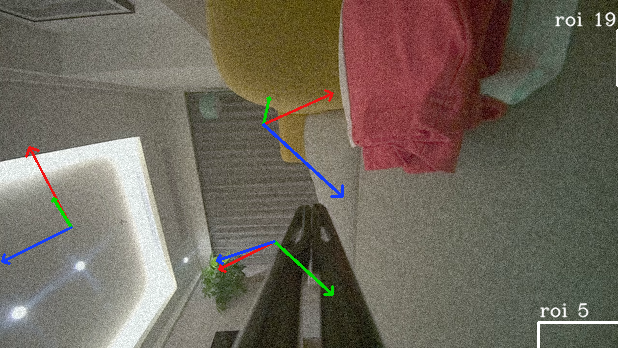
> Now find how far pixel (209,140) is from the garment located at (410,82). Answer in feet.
13.4 feet
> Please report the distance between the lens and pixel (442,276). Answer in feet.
0.6 feet
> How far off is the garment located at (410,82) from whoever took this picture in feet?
0.4 feet
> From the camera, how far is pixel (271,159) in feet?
12.8 feet
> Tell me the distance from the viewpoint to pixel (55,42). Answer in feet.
5.1 feet
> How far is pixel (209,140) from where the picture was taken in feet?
12.4 feet
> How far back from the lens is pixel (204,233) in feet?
13.8 feet
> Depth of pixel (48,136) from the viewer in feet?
5.8 feet
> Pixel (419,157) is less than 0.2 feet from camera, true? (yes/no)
no
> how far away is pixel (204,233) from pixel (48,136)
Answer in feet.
8.8 feet
